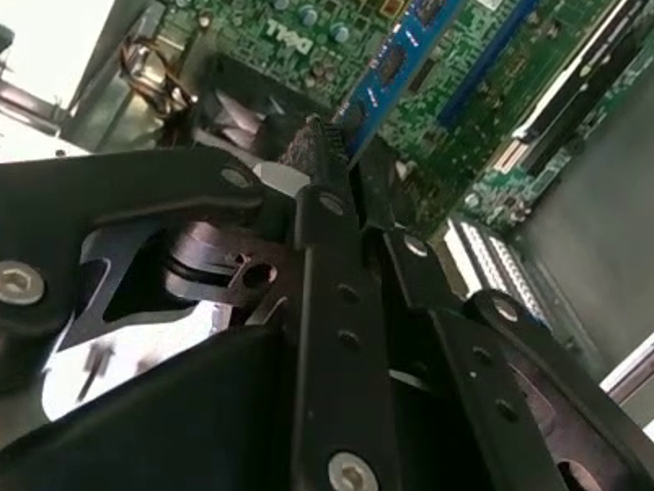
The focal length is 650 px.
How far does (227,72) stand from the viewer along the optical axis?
0.910 feet

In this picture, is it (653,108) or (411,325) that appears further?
(653,108)

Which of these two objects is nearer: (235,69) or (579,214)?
(235,69)

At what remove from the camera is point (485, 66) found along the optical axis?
1.112 feet

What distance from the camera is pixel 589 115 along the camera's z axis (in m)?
0.371

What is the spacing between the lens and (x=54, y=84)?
19.9 centimetres

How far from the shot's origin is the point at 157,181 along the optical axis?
0.103 meters

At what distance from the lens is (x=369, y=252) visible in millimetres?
131

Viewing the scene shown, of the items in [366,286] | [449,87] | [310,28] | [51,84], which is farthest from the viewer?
[449,87]

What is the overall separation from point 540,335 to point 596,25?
0.658 feet

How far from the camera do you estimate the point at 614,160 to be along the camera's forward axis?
358mm

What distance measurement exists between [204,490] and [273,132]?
8.05 inches

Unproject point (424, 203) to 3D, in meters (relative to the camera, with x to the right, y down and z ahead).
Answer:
(0.051, -0.023, 0.345)

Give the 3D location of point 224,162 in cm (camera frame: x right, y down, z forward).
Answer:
(-1.9, -1.6, 12.0)

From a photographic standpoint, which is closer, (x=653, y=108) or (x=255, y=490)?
(x=255, y=490)

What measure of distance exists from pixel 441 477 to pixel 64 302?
51 mm

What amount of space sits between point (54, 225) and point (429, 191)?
276mm

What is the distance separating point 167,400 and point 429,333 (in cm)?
4.5

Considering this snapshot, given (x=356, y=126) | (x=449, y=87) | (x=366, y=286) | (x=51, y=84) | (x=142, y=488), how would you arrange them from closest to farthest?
(x=142, y=488) < (x=366, y=286) < (x=356, y=126) < (x=51, y=84) < (x=449, y=87)

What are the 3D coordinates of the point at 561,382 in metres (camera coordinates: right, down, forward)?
(0.039, 0.023, 0.111)

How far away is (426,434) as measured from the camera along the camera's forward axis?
0.292 ft

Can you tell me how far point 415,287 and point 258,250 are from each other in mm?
29

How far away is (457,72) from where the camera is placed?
353 mm
